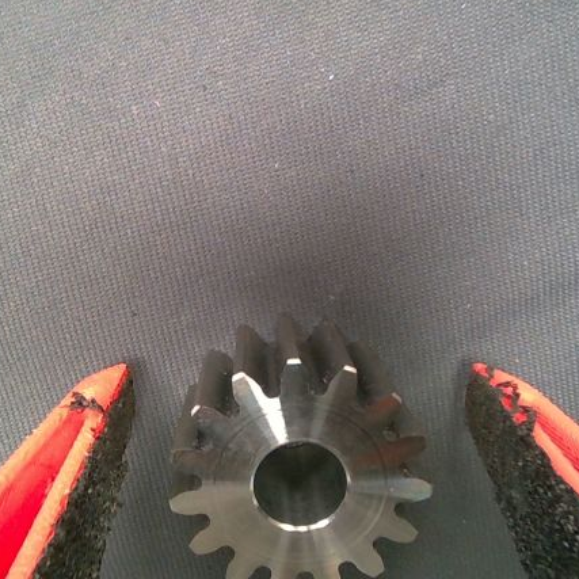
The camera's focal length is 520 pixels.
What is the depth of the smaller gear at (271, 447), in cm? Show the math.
Real size ≈ 3.9 cm
Opposite edges: (174, 447), (422, 447)
Apparent size = 422 - 174 = 248 px
Distance from the camera = focal length · real size / apparent size = 520 · 3.9 / 248 = 8.2 cm
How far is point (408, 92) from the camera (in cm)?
9.6
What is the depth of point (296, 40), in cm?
9.5
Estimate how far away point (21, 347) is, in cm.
10.2
